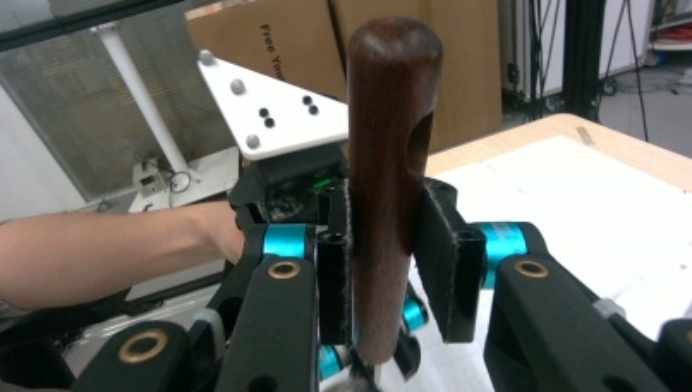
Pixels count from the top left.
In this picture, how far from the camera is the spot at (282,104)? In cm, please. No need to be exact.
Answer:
about 18 centimeters
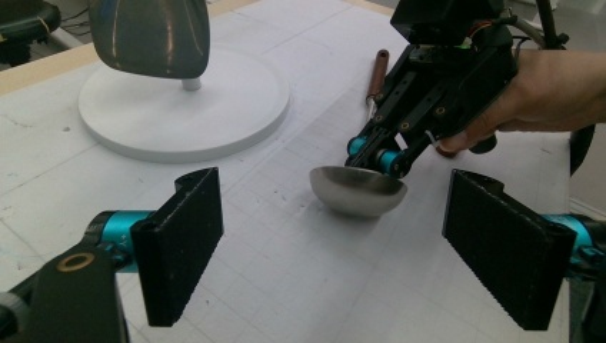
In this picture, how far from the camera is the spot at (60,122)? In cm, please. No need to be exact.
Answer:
about 29 centimeters
